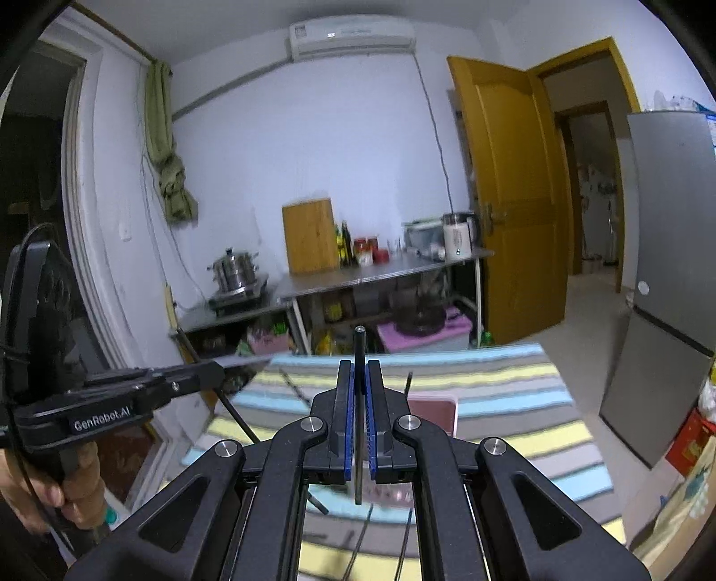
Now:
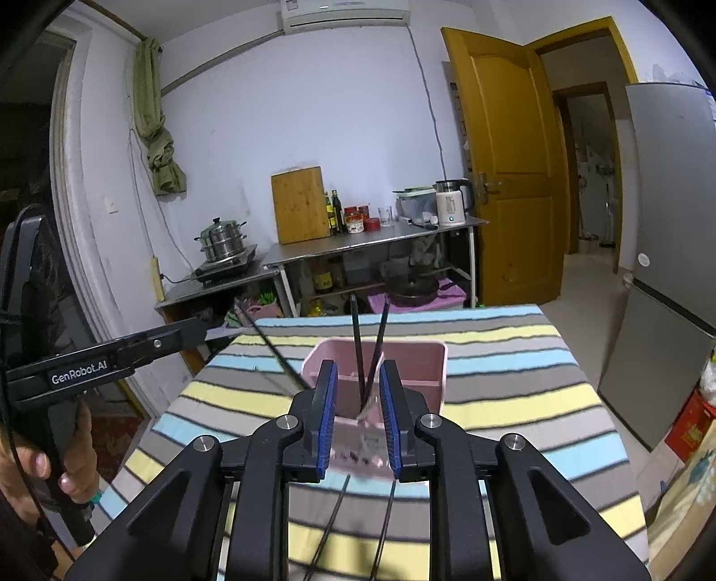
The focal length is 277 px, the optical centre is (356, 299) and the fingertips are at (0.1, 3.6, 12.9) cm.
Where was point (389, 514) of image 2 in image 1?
[407, 539]
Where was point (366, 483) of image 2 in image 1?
[387, 512]
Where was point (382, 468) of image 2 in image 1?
[401, 500]
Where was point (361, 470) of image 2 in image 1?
[383, 502]
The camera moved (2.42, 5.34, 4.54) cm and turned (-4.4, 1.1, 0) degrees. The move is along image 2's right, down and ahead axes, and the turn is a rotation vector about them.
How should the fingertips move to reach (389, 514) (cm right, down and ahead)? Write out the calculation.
Same point in image 1: (407, 539)
Lens distortion: too large to triangulate
Depth ≈ 22.8 cm
Right of the camera ≈ 3.6 cm
Down from the camera ≈ 23.0 cm
From the fingertips = (right, down, depth) - fingertips = (3.6, 23.0, 22.8) - (0.1, 3.6, 12.9) = (3.5, 19.4, 9.9) cm
Would the fingertips close on that exact spot? no
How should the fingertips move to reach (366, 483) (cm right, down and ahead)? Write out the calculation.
Same point in image 1: (387, 512)
Lens distortion: too large to triangulate
Depth ≈ 27.1 cm
Right of the camera ≈ 1.2 cm
Down from the camera ≈ 21.6 cm
From the fingertips = (right, down, depth) - fingertips = (1.2, 21.6, 27.1) - (0.1, 3.6, 12.9) = (1.1, 18.0, 14.2) cm
Would the fingertips close on that exact spot? no
